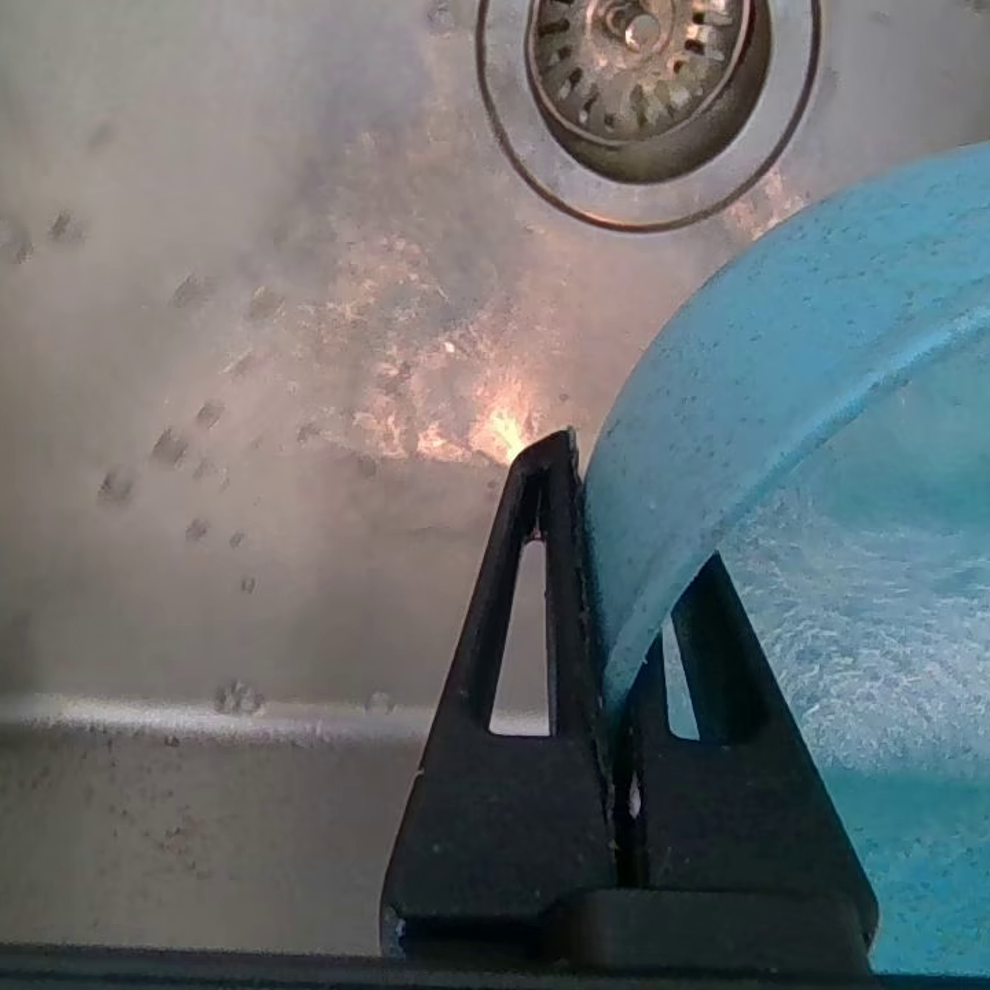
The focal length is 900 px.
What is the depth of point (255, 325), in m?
0.311
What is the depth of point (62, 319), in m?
0.299
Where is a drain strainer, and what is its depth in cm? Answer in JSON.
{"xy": [642, 91], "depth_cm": 30.5}
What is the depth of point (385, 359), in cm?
32.3
